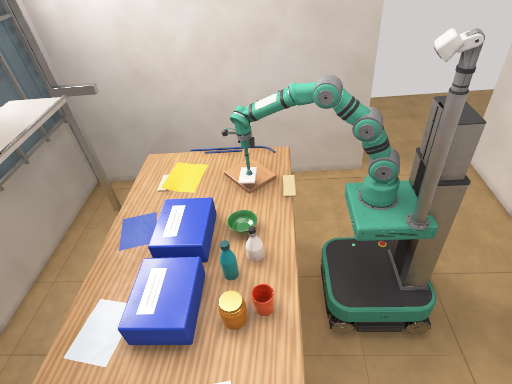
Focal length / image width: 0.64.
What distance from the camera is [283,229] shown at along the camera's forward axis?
1434 mm

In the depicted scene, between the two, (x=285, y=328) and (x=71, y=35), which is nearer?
(x=285, y=328)

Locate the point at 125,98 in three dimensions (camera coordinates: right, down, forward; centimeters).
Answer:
(-102.1, -73.2, 260.8)

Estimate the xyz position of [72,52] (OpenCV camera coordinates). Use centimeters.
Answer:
(-131.8, -100.2, 239.2)

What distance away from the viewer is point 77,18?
2243 mm

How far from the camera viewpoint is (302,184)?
286.0 centimetres

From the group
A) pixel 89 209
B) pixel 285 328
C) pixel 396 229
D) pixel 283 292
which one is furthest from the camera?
pixel 89 209

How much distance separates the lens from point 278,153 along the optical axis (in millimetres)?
1877

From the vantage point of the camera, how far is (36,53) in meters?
1.98

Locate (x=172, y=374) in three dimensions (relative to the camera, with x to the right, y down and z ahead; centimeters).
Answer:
(-25.6, 55.9, 102.1)

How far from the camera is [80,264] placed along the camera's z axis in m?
2.41

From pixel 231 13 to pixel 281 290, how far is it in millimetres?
1831

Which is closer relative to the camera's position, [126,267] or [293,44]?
[126,267]

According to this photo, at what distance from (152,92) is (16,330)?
72.03 inches

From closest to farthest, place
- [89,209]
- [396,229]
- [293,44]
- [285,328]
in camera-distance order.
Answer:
[285,328] → [396,229] → [293,44] → [89,209]

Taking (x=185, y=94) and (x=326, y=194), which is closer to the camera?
(x=185, y=94)

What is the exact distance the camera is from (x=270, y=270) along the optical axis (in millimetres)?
1279

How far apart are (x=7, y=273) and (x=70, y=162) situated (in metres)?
1.01

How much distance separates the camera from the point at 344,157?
288.4cm

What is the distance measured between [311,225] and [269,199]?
98.8cm

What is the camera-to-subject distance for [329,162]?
292.4 cm

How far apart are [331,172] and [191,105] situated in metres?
1.32

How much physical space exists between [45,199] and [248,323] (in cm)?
208.5
